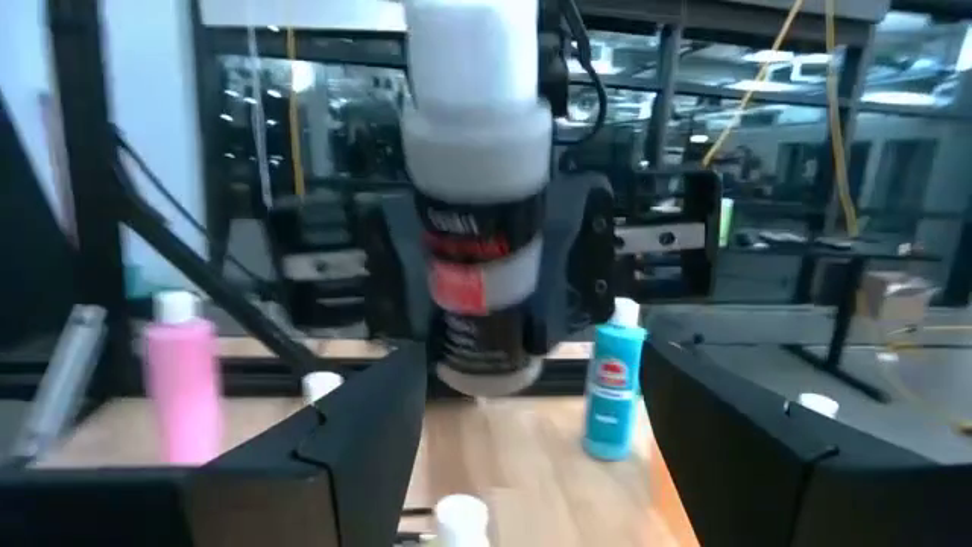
### Is the gripper going to be short of the pink bottle even after moving 20 centimeters in the direction it points? (Y/N)
Y.

### how far left right up down to get on the pink bottle
(in cm)
Left 27.1 centimeters; down 17.6 centimeters.

